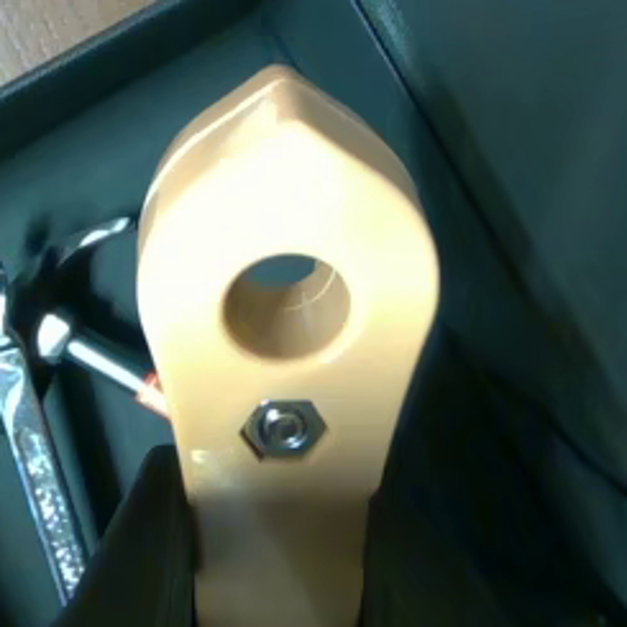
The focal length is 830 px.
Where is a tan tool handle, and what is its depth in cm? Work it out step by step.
Pixel: (285, 359)
Opposite edges: (159, 368), (410, 368)
Apparent size = 410 − 159 = 251 px
Physical size ≈ 2.2 cm
Depth = focal length × physical size / apparent size = 830 × 2.2 / 251 = 7.3 cm
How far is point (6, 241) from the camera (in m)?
0.219
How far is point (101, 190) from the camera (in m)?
0.220
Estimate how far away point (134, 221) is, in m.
0.220
